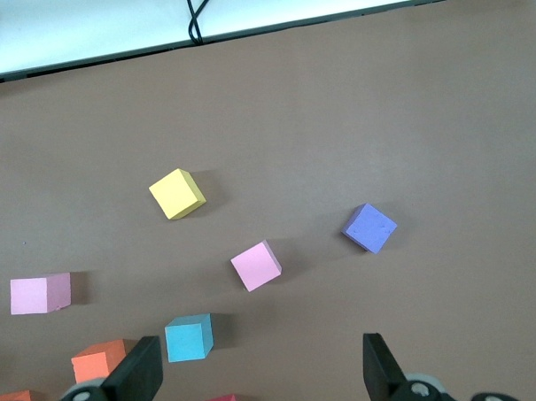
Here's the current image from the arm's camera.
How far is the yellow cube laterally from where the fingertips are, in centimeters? left by 16.3 centimeters
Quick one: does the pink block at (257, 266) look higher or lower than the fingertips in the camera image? higher
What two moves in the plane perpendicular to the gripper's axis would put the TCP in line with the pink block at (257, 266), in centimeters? left by 3.0 centimeters, then down by 6.8 centimeters
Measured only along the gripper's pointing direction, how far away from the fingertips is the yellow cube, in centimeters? 40.3 centimeters
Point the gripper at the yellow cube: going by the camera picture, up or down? up
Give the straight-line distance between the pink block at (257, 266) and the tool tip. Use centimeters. 38.7 centimeters
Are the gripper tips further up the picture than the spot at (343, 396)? yes
